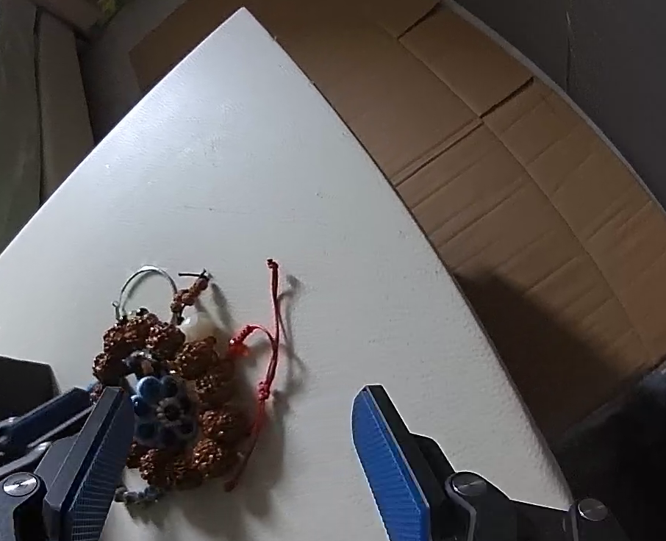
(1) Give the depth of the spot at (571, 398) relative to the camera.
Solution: 0.512 m
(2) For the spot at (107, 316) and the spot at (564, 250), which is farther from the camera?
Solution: The spot at (564, 250)
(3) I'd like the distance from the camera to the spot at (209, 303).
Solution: 0.232 m
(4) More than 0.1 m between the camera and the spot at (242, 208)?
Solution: Yes
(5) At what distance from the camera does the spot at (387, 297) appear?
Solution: 0.191 m
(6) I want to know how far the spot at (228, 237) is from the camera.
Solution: 0.238 m
